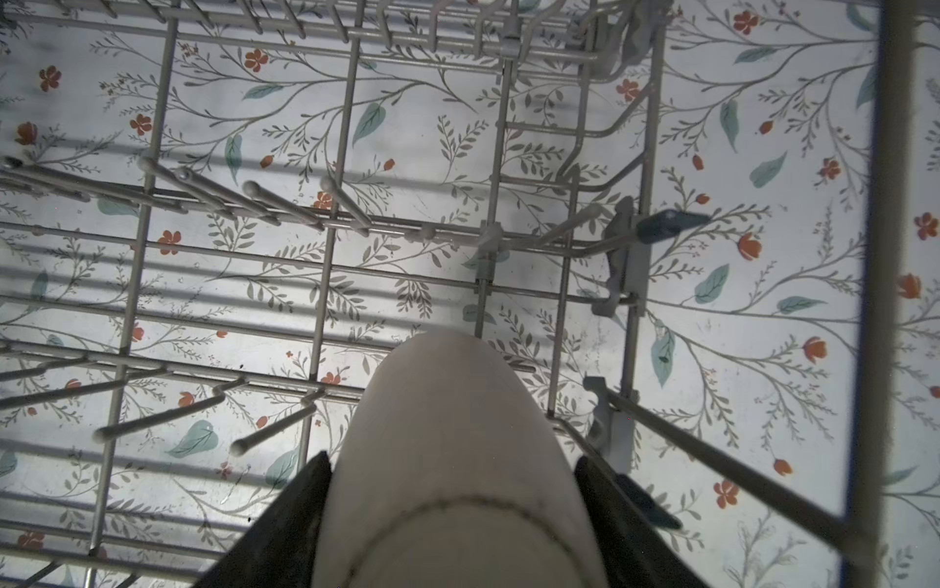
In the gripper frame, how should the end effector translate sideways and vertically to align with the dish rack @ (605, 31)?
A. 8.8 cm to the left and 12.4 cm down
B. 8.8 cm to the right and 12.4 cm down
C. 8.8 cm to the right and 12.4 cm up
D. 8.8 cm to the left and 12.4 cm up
C
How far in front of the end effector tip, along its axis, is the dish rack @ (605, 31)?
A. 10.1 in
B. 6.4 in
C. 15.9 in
B
